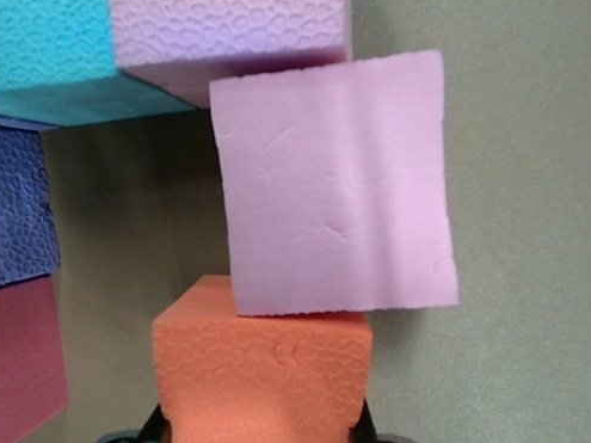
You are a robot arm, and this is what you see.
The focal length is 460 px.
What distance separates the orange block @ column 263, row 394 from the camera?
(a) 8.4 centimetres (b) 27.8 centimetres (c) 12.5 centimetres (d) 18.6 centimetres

(c)

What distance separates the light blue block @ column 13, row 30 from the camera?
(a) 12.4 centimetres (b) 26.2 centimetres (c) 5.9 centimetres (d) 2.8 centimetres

(a)

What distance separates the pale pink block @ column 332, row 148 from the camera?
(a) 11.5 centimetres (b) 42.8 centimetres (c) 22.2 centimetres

(a)

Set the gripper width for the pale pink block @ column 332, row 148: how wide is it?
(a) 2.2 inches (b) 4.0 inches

(a)

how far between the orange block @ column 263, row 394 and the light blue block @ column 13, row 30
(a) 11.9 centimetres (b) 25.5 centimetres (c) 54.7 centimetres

(a)

